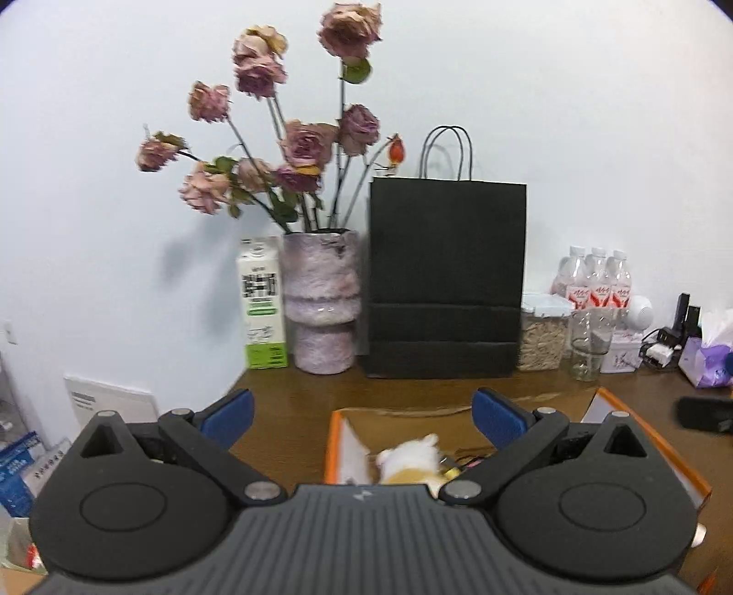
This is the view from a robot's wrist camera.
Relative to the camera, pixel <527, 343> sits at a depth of 551 mm.
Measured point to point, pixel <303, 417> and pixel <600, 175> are 734 mm apart.
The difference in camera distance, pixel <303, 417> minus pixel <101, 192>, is -175 mm.
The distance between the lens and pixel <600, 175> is 557 mm.
